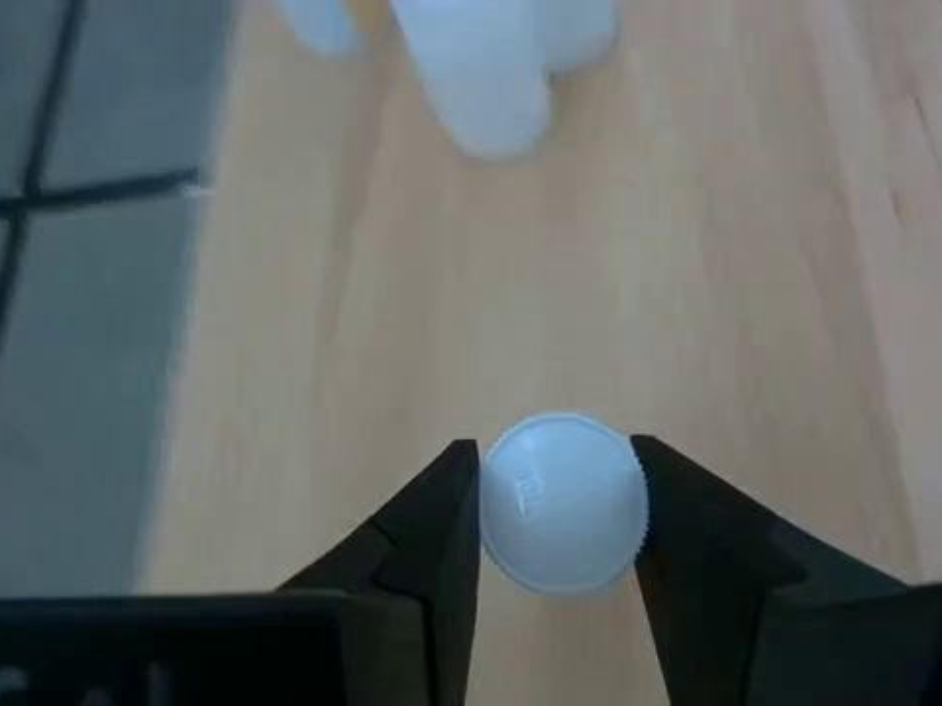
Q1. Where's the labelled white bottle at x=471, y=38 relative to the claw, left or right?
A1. Left

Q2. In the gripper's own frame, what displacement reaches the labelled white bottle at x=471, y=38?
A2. 1.5 centimetres to the left; 7.7 centimetres up; 8.1 centimetres forward

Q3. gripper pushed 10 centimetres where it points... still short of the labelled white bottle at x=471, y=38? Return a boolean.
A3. False

